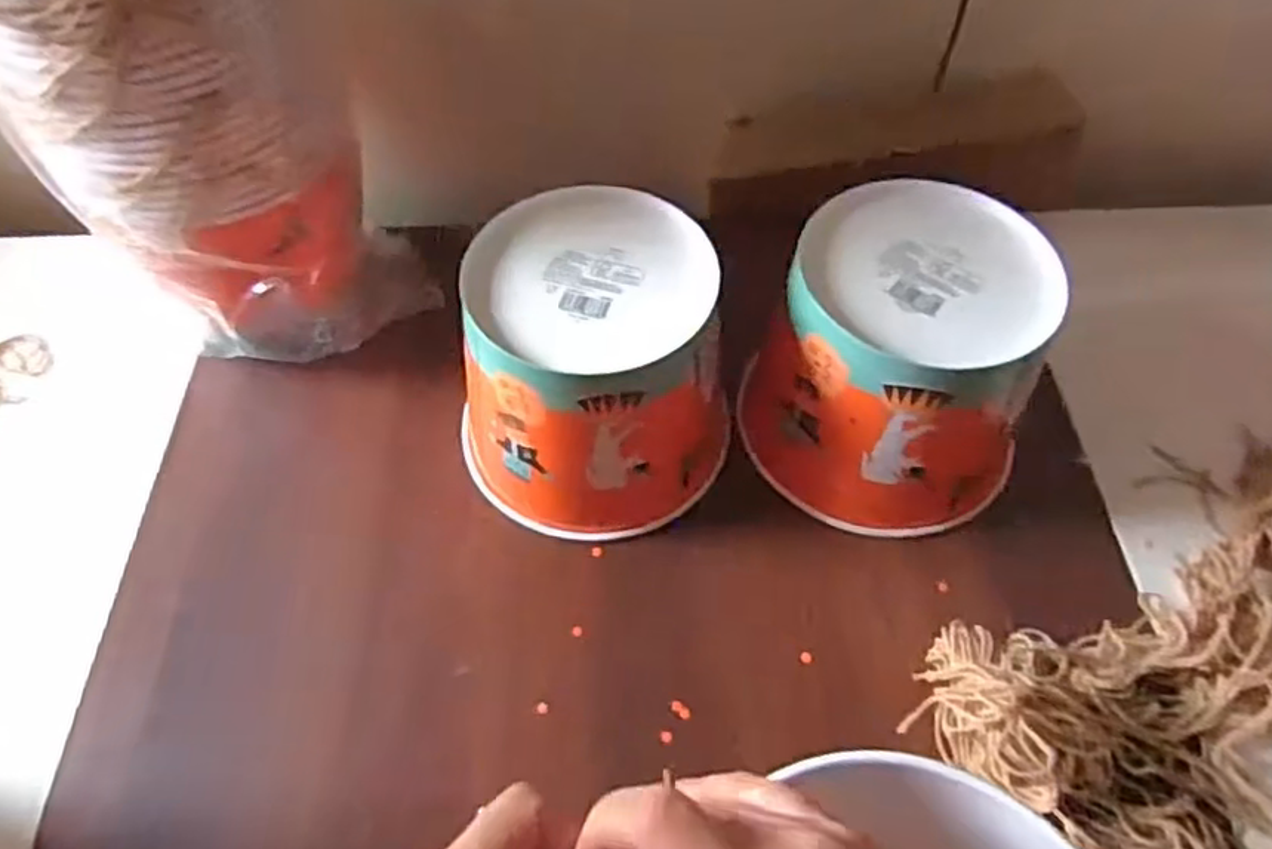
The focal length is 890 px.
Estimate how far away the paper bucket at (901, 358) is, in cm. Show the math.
Edges: (960, 186), (840, 531)
Real size ≈ 20.1 cm
Apparent size = √((960 - 840)² + (531 - 186)²) = 365 px
Depth = focal length × real size / apparent size = 890 × 20.1 / 365 = 49.0 cm
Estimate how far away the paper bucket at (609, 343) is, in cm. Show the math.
Edges: (593, 185), (593, 543)
Real size ≈ 20.0 cm
Apparent size = 543 - 185 = 358 px
Depth = focal length × real size / apparent size = 890 × 20.0 / 358 = 49.7 cm
